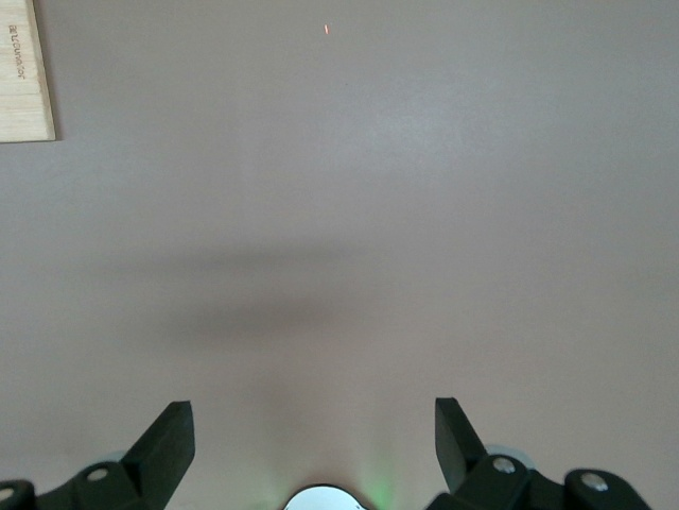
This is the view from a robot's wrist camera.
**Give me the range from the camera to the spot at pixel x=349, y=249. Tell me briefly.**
63.7 cm or so.

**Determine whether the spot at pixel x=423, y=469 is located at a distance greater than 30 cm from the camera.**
yes

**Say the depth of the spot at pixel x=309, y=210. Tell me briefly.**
Approximately 62.8 cm.

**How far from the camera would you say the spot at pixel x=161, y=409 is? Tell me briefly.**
Approximately 70.1 cm.

